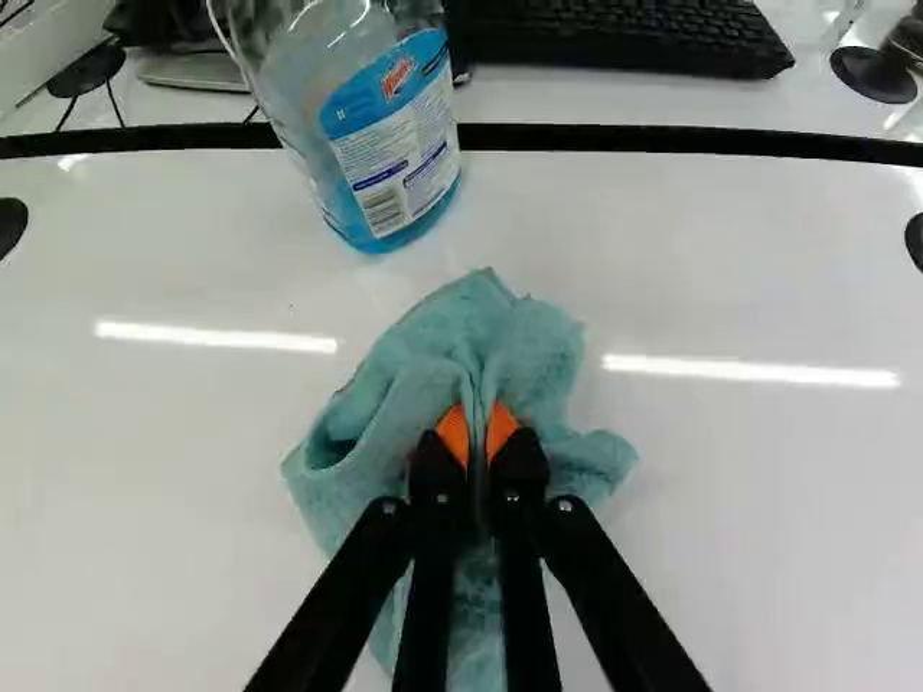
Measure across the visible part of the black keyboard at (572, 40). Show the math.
Physical span ≈ 29.6 cm
Opposite edges: (460, 40), (780, 40)
Span in the image = 780 - 460 = 320 px
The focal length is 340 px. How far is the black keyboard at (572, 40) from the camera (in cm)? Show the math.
Distance = focal length · physical span / span in the image = 340 · 29.6 / 320 = 31.4 cm
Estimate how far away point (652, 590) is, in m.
0.187
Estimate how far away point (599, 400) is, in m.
0.223
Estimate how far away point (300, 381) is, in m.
0.231
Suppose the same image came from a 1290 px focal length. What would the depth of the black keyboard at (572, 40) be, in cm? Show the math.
Distance = focal length · physical span / span in the image = 1290 · 29.6 / 320 = 119.3 cm
